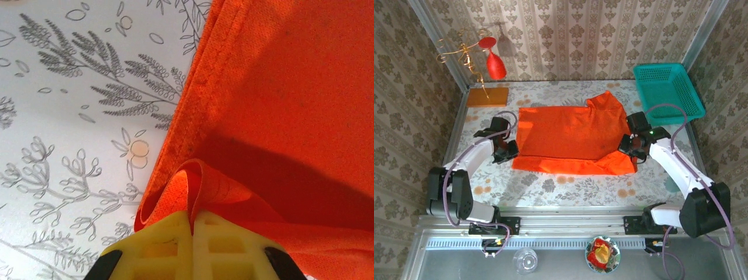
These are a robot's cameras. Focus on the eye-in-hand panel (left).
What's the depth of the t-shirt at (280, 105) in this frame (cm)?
13.6

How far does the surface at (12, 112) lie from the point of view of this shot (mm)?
116

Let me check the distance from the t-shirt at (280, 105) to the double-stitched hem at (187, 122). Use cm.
5.7

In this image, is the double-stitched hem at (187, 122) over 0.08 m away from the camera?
Yes.

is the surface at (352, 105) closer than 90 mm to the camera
No.

